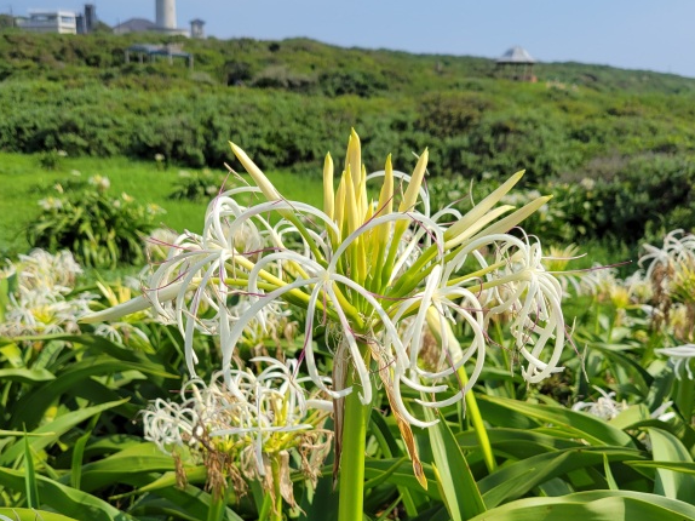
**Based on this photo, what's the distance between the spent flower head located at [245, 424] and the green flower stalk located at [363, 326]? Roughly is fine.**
Approx. 53 cm

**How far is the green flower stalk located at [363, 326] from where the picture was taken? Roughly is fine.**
Approx. 93 cm

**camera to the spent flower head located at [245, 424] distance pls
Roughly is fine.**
Approx. 144 cm

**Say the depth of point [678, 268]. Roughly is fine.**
Approx. 192 cm

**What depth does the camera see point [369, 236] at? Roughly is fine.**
Approx. 95 cm

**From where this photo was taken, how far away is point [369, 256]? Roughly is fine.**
Approx. 95 cm

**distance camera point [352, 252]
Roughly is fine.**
Approx. 95 cm

